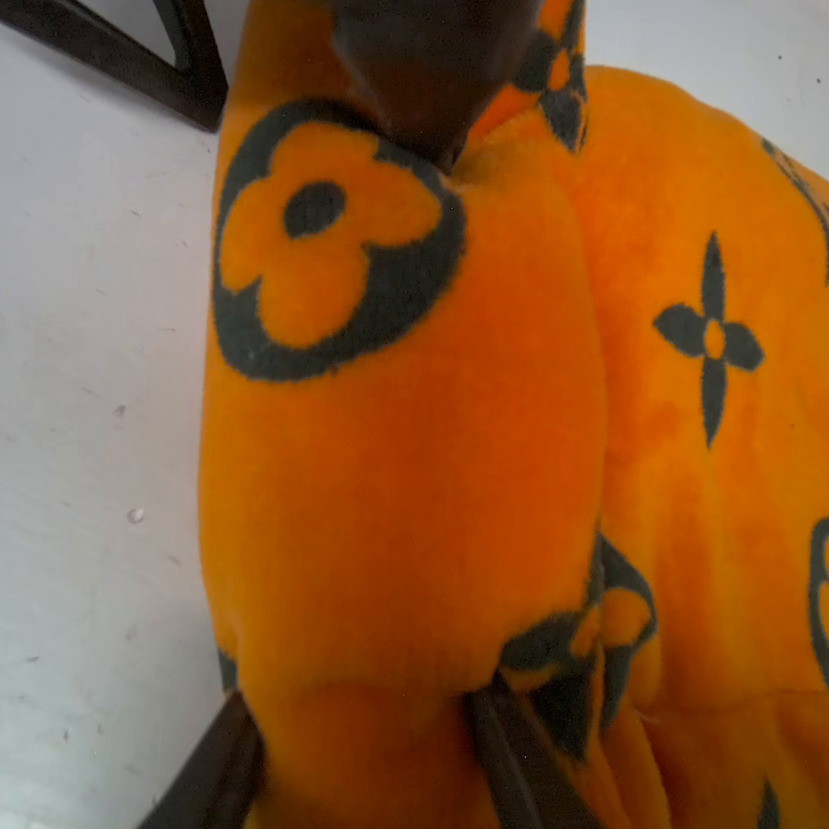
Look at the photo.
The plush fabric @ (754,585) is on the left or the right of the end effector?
Right
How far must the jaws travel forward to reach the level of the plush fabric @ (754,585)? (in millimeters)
38 mm
